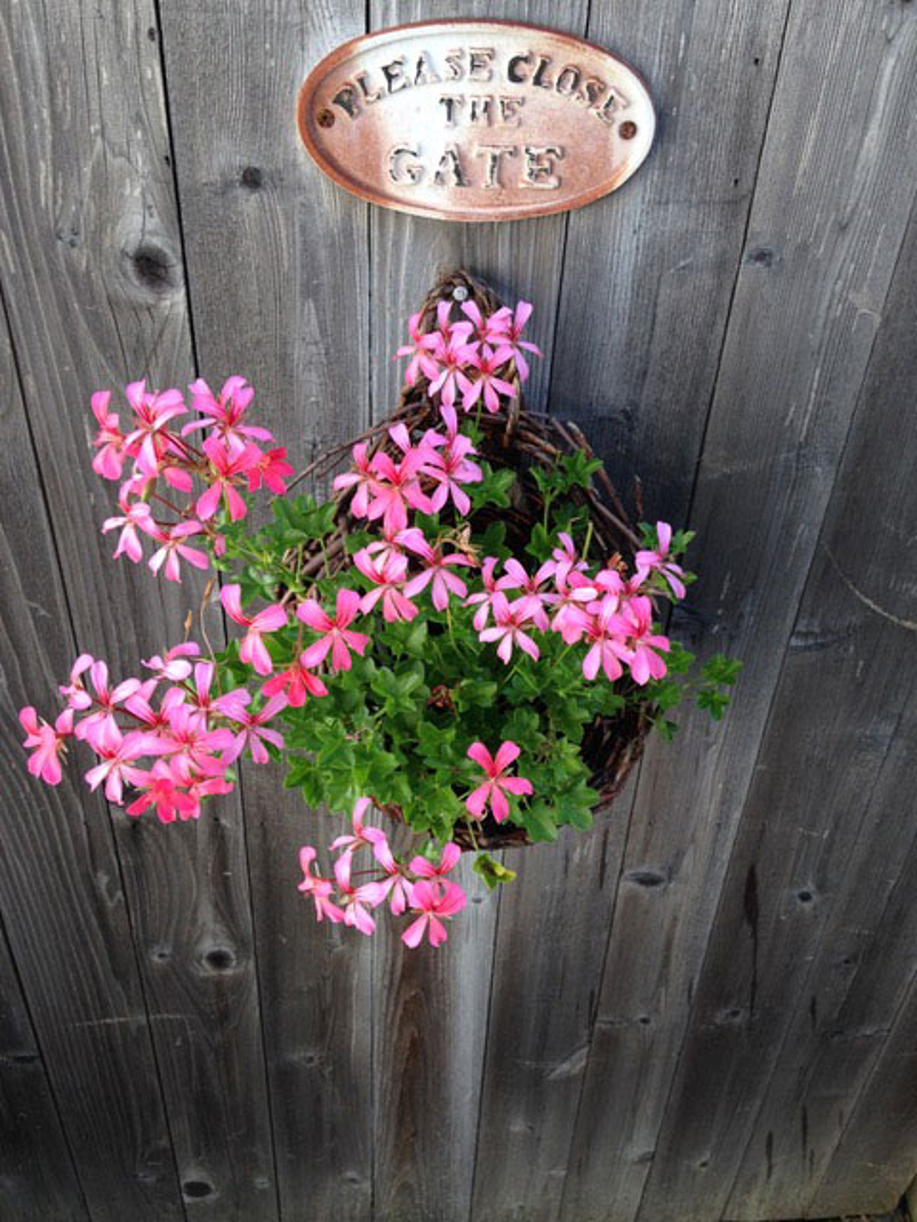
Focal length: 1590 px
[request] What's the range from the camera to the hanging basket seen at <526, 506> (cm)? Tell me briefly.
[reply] 87.4 cm from the camera.
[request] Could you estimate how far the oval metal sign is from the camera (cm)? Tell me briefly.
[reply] Looks like 80.6 cm.
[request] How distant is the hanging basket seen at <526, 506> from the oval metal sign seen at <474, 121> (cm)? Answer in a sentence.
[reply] It's about 20.4 cm.
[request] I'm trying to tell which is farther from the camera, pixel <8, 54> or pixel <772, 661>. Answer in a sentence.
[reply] My answer is pixel <772, 661>.
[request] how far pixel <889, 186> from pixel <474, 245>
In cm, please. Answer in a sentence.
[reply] It's about 22.3 cm.
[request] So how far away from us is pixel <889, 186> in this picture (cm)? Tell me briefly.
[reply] Looks like 84.9 cm.
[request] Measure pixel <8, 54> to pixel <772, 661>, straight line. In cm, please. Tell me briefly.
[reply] Roughly 56.9 cm in a straight line.
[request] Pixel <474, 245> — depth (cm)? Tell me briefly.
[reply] Roughly 85.5 cm.
